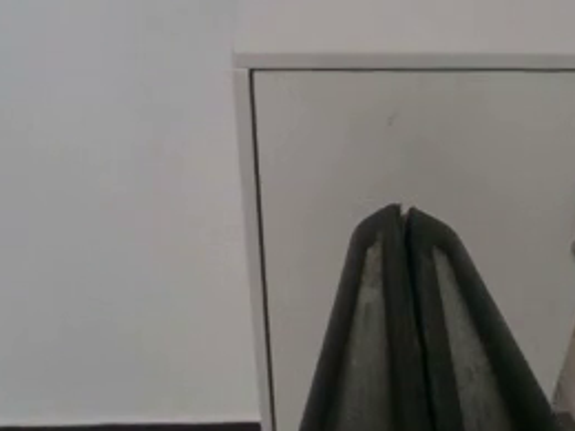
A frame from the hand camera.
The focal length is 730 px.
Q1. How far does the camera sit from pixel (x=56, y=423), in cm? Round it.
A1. 109 cm

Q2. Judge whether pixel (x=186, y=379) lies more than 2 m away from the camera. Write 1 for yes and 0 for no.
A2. 0

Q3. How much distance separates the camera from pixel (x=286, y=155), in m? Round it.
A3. 0.47 m

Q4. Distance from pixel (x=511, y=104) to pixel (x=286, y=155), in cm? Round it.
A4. 15 cm

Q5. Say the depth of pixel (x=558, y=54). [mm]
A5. 433 mm

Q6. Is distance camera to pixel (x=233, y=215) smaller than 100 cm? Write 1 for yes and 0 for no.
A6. 1

